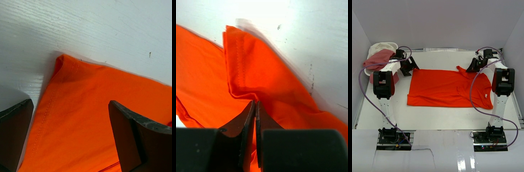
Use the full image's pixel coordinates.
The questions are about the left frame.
If the gripper were to line up with the shirt located at (x=81, y=118), would it shift left or right?
Right
